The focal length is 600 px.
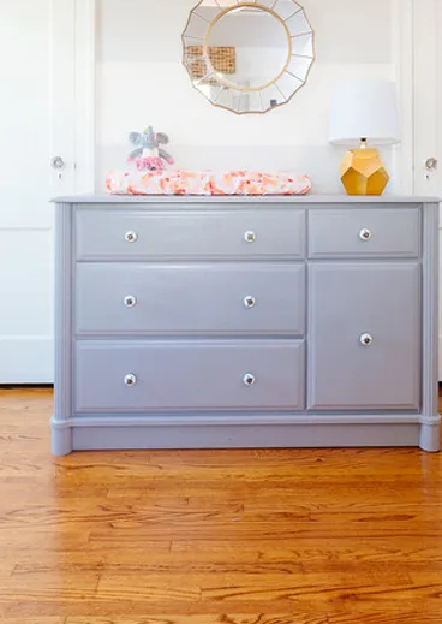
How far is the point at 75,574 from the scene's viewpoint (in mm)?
1509

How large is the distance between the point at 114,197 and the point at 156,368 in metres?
0.62

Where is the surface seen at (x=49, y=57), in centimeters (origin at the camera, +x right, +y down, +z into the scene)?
(-81, -120, 277)

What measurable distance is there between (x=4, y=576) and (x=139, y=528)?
0.36 meters

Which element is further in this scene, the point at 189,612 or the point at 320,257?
the point at 320,257

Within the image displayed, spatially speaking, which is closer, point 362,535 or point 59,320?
point 362,535

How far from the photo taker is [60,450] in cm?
222

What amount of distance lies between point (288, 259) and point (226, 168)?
85cm

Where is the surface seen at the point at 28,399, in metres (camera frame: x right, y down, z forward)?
(-0.87, 0.39, 2.84)

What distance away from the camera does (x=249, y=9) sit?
2.69 metres

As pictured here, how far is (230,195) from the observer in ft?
7.10

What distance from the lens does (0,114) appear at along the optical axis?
2814mm

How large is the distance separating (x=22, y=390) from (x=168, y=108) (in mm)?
1504

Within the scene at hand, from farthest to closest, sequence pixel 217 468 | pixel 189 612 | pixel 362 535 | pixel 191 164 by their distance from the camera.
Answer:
pixel 191 164 → pixel 217 468 → pixel 362 535 → pixel 189 612

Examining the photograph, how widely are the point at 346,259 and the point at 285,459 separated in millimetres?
734

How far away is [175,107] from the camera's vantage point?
278cm

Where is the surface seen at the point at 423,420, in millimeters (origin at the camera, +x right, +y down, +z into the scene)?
(728, 384, 2202)

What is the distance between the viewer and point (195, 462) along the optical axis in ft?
7.07

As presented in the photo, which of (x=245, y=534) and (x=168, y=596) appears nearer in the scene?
(x=168, y=596)

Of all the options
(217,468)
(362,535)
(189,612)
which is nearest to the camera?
(189,612)

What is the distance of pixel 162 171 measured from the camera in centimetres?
240

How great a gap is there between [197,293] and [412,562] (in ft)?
3.55

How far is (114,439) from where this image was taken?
226 cm
